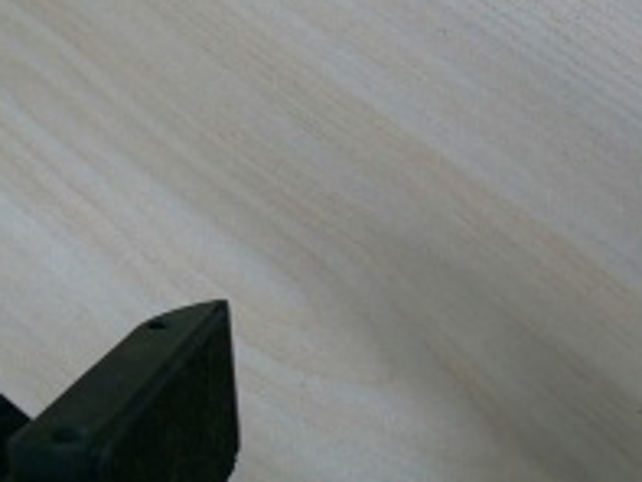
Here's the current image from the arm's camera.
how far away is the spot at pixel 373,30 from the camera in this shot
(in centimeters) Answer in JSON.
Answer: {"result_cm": 16.7}
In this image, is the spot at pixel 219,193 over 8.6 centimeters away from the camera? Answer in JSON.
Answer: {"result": true}
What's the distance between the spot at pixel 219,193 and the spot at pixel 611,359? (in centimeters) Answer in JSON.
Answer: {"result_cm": 9.8}
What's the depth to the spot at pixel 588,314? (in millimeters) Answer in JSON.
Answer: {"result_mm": 147}
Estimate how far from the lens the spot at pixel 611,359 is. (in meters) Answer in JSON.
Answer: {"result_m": 0.145}
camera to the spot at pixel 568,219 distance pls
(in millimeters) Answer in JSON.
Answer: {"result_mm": 150}
